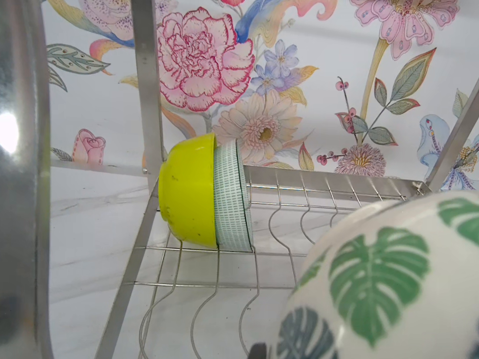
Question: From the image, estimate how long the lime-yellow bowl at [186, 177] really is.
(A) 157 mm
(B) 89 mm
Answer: (B) 89 mm

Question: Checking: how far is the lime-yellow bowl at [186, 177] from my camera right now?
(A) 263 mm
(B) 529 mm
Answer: (A) 263 mm

